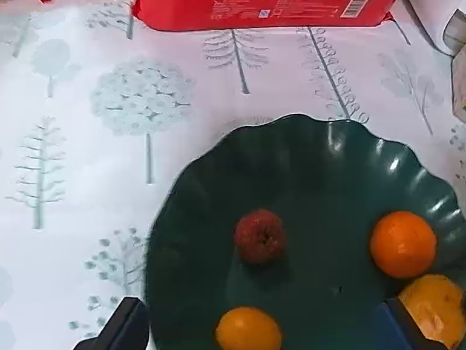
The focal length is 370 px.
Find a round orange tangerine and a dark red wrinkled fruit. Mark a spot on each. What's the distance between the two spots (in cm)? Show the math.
Round orange tangerine: pixel (403, 243), depth ≈ 22.2 cm
Dark red wrinkled fruit: pixel (259, 235), depth ≈ 21.4 cm
Offset across the image ≈ 9.1 cm
Depth offset = 22.2 - 21.4 = 0.8 cm
Straight-line distance = √(offset across the image² + depth offset²) = √(9.1² + 0.8²) = 9.1 cm
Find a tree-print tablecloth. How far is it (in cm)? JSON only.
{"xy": [17, 161], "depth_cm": 23.3}
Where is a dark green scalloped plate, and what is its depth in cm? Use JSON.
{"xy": [417, 174], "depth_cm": 26.8}
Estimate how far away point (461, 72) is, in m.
0.350
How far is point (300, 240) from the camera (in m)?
0.244
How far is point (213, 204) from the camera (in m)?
0.234
